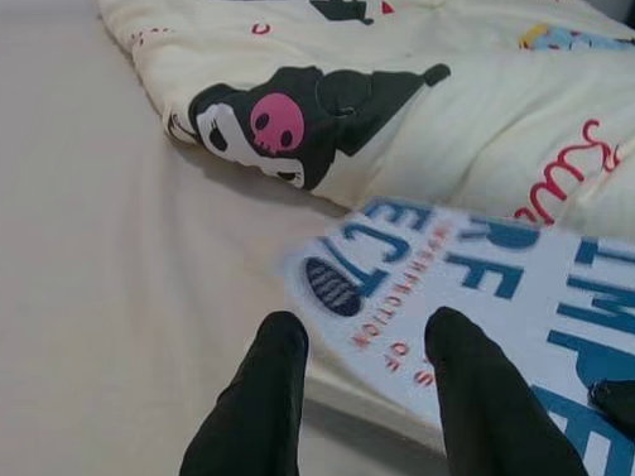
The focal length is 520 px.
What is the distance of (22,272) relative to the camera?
13.35 inches

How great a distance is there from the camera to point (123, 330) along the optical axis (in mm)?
306

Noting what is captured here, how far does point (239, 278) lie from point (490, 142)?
0.591ft

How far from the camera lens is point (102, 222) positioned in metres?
0.378

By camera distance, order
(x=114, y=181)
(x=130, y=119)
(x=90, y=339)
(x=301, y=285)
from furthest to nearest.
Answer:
(x=130, y=119) > (x=114, y=181) > (x=90, y=339) > (x=301, y=285)

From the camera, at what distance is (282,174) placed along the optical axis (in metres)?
0.388

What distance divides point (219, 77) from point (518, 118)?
0.246 m

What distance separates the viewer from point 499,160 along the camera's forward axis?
31.1 centimetres

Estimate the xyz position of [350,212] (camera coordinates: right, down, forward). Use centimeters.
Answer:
(2.5, -1.9, 39.1)

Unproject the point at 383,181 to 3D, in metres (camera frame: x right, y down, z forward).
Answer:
(0.044, -0.038, 0.347)

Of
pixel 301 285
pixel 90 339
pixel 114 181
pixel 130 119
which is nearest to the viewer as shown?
pixel 301 285

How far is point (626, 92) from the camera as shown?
330 millimetres

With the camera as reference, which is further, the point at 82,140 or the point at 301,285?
the point at 82,140

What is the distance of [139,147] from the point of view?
452 mm

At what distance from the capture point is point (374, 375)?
205 mm

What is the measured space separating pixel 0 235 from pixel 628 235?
1.326 feet

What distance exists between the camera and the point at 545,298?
23.6 cm

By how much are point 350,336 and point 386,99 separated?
0.174 metres

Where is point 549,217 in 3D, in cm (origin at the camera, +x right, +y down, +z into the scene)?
(13.6, -1.2, 30.0)

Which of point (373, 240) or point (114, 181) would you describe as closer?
point (373, 240)

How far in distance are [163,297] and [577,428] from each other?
0.787 ft

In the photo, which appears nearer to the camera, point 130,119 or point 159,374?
point 159,374

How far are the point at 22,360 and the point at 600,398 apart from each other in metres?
0.292
